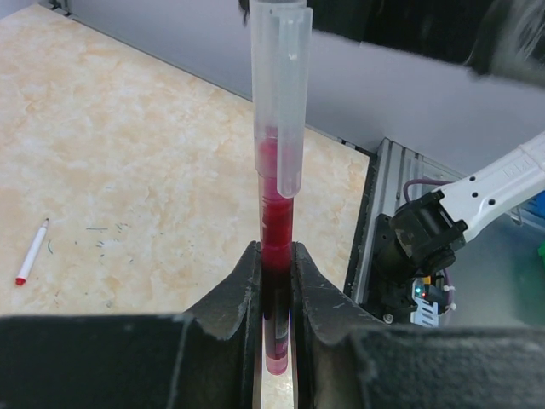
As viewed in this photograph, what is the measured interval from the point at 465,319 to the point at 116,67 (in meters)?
0.712

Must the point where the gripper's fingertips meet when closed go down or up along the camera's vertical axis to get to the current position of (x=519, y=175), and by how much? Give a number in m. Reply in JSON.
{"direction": "up", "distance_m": 0.051}

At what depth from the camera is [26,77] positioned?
580mm

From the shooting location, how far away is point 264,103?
0.087m

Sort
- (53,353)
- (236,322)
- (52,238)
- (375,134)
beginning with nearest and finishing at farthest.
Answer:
1. (53,353)
2. (236,322)
3. (52,238)
4. (375,134)

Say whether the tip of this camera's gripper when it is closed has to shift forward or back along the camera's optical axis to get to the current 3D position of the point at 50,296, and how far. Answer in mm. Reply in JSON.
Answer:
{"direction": "forward", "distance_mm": 254}

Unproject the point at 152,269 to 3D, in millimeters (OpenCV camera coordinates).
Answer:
(-147, 80, 455)

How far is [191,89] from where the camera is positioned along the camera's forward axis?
0.679 meters

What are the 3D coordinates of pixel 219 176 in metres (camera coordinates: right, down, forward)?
(-0.082, -0.043, 0.575)

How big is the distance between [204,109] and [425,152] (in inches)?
17.77

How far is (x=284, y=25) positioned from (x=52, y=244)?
0.455 meters

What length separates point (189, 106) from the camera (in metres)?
0.650

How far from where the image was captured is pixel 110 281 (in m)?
0.432

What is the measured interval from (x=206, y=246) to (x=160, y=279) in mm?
75

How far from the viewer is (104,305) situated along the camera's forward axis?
41.4cm

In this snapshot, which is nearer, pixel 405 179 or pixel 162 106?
pixel 162 106

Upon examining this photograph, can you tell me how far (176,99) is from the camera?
652 millimetres

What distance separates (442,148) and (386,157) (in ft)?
0.393

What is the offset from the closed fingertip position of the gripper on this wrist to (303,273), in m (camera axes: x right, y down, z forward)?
(0.007, 0.002, -0.038)

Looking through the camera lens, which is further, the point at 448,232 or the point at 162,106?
the point at 162,106

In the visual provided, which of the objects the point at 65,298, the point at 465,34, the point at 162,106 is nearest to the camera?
the point at 465,34

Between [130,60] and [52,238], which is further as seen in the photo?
[130,60]

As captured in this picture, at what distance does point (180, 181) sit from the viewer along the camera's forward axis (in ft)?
1.797

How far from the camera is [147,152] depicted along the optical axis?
0.562 meters

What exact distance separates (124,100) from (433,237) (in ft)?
1.697

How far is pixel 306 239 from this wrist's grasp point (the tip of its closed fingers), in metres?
0.408

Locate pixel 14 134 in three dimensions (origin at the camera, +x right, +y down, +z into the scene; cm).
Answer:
(-35.9, -9.8, 51.1)
